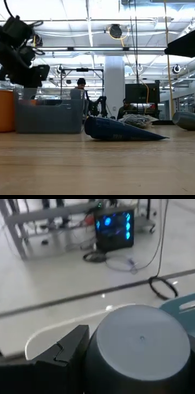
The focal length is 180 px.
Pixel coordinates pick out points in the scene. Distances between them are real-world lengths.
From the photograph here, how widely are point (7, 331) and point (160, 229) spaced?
2.455 metres

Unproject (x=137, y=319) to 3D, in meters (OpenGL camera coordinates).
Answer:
(0.017, -0.010, -0.075)

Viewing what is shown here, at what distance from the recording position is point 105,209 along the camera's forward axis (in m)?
2.073

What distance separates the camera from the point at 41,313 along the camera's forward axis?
155.5cm

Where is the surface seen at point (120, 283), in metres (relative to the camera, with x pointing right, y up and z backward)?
(0.230, 0.125, -1.728)

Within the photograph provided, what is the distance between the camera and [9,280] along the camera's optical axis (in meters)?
2.028

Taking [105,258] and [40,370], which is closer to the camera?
[40,370]

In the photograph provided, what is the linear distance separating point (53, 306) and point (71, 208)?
128.6cm

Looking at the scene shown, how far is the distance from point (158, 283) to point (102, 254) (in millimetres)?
860

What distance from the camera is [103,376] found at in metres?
0.064

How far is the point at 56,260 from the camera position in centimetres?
227.8

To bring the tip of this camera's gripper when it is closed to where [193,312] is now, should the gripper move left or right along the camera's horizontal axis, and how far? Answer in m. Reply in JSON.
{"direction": "right", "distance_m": 0.113}

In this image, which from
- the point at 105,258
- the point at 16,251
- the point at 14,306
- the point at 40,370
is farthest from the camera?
the point at 16,251

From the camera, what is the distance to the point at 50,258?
7.614 feet

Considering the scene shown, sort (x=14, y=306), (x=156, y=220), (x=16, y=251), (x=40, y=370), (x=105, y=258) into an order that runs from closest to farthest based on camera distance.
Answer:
(x=40, y=370)
(x=14, y=306)
(x=105, y=258)
(x=16, y=251)
(x=156, y=220)

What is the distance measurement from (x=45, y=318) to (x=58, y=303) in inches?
7.48

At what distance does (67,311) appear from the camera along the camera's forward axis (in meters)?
1.541

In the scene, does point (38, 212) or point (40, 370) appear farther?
point (38, 212)

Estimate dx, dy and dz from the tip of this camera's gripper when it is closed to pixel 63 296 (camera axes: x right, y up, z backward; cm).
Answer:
(-34.4, 2.2, -160.0)

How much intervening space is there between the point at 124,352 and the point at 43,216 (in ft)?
8.154

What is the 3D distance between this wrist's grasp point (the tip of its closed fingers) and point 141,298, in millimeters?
1469

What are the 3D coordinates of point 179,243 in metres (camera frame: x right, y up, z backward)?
(1.083, 0.704, -2.235)

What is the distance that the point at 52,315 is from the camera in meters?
1.532

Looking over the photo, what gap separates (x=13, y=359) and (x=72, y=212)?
7.434 ft

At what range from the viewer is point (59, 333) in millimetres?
203

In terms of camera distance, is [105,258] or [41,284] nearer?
[41,284]

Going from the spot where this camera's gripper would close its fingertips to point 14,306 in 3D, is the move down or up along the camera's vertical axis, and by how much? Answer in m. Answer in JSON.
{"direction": "down", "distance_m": 0.069}
